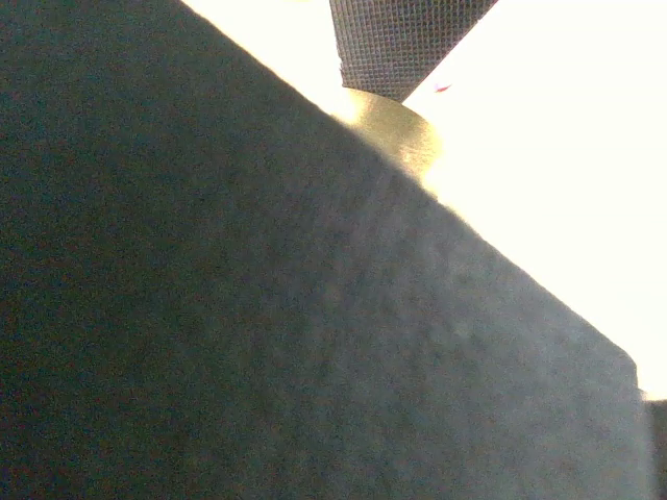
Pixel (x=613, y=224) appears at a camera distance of 6.8 inches.
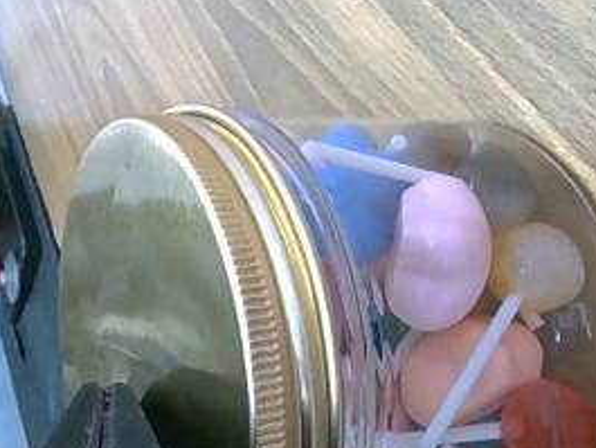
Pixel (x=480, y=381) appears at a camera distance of 5.0 inches.
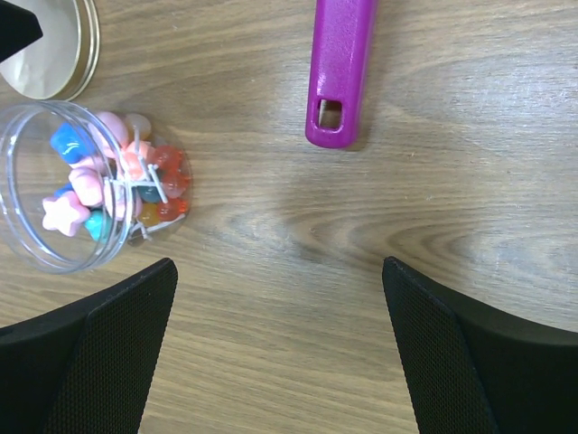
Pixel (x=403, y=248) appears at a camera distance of 6.8 inches.
